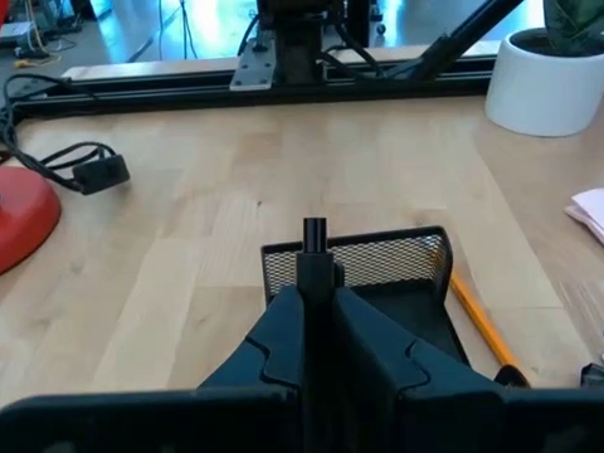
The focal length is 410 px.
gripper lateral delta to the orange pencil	0.106 meters right
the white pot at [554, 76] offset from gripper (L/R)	0.227 meters right
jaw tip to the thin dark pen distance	0.018 meters
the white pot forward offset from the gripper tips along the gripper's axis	0.279 meters
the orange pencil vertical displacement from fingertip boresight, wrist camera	0.074 meters down
